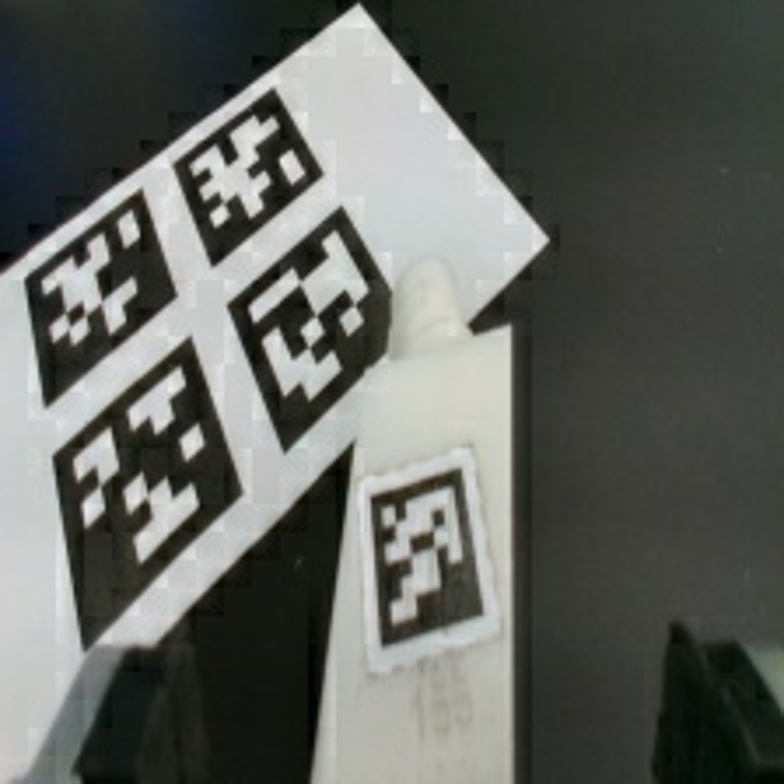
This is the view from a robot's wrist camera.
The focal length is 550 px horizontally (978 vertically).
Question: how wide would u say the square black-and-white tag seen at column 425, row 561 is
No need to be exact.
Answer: About 0.02 metres.

